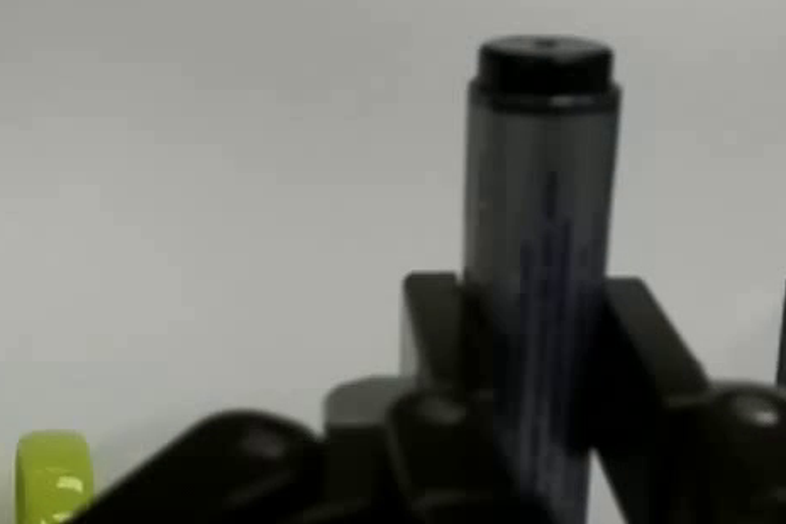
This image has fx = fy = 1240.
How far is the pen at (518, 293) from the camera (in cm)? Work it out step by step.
Physical size ≈ 1.7 cm
Edges: (467, 289), (600, 300)
Size in pixels = sqrt((600 - 467)^2 + (300 - 289)^2) = 133 px
Distance = focal length * physical size / size in pixels = 1240 * 1.7 / 133 = 15.8 cm
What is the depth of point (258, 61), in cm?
42.1
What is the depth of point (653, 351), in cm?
14.5
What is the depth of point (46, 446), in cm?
33.7
